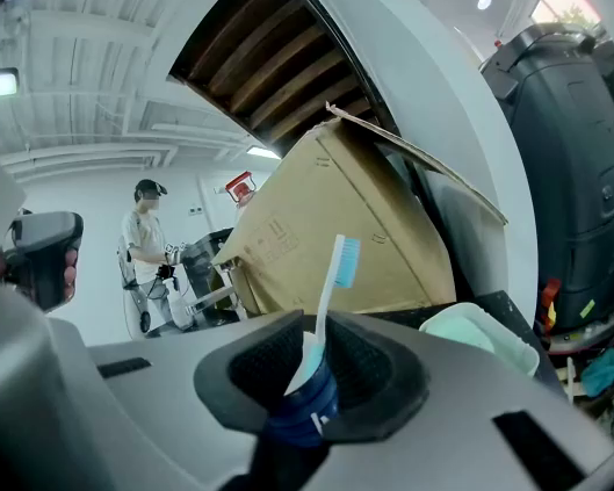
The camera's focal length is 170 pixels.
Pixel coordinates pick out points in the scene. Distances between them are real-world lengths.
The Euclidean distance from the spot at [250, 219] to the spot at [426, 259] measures 31.5 centimetres.
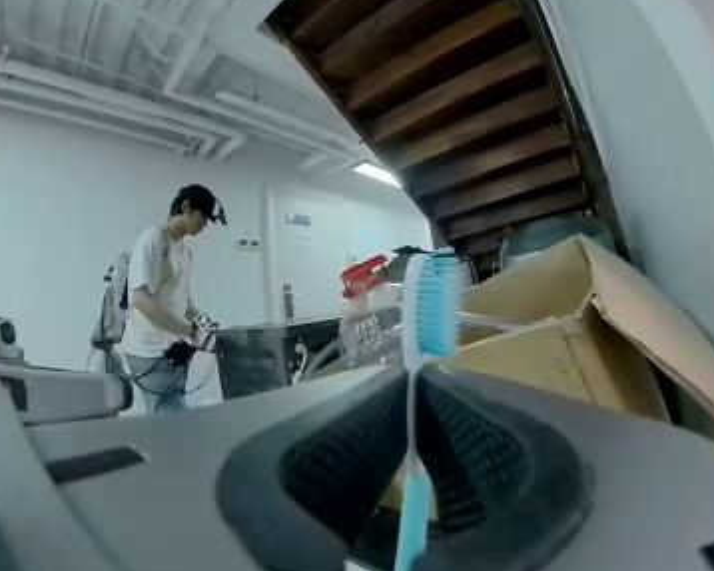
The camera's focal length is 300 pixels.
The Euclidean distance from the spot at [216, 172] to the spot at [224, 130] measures 49.1 centimetres.
